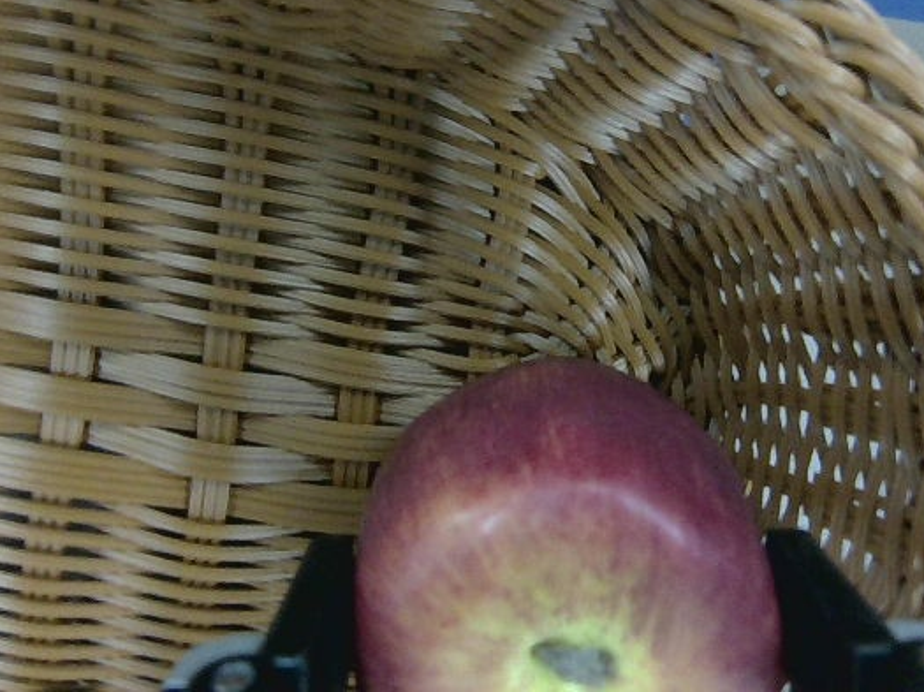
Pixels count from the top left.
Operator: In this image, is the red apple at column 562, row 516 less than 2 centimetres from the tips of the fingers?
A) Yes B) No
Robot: B
